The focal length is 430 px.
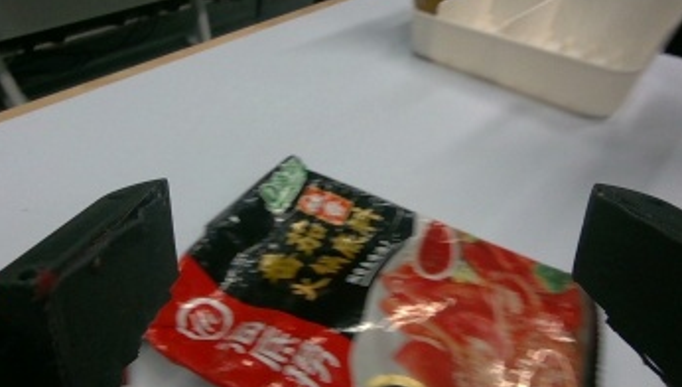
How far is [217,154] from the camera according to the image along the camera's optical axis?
1.108 ft

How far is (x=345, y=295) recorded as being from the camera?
212 millimetres

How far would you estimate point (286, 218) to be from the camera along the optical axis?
0.872ft

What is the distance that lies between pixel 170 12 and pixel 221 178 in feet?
7.317

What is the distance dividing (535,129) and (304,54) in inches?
9.92

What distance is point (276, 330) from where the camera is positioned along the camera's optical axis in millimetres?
198

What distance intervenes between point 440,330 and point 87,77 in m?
1.924

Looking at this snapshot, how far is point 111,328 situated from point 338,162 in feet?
0.898

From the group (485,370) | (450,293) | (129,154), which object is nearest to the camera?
(485,370)

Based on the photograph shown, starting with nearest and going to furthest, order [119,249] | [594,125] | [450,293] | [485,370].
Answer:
1. [119,249]
2. [485,370]
3. [450,293]
4. [594,125]

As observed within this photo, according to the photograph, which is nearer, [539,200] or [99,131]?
[539,200]

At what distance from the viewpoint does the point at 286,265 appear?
0.240 m

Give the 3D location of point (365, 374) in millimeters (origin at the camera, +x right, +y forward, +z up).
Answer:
(10, 180, -75)

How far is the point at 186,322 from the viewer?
0.677 feet

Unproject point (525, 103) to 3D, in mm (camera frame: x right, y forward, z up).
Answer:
(174, 404, 85)

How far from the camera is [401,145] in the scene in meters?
0.354

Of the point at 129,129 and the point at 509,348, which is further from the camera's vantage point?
the point at 129,129

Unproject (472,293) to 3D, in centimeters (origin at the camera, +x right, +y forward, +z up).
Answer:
(6.3, 20.6, -4.8)

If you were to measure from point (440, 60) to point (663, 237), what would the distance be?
0.410 meters

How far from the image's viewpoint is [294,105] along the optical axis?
39.4cm

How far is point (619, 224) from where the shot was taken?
80mm

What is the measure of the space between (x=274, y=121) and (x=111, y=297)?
31.8 centimetres

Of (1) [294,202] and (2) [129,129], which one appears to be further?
(2) [129,129]
